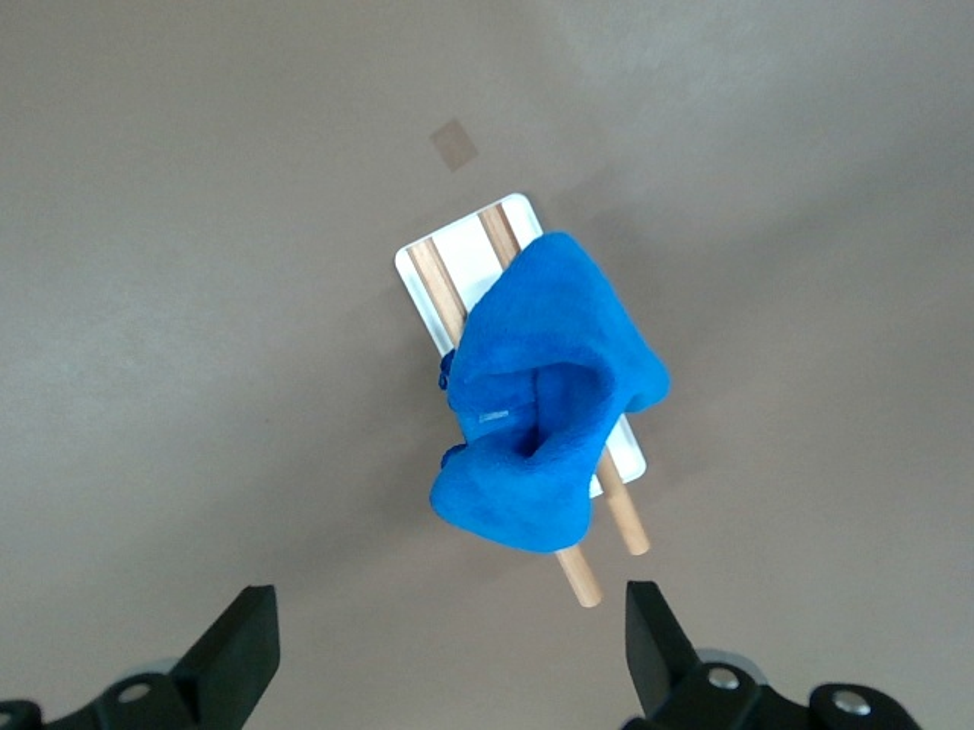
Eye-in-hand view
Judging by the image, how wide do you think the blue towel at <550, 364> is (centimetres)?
8.2 cm, roughly.

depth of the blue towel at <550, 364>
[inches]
The blue towel at <550, 364> sits about 10.8 in away.

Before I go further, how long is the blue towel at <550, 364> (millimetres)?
I'd guess 162 mm.

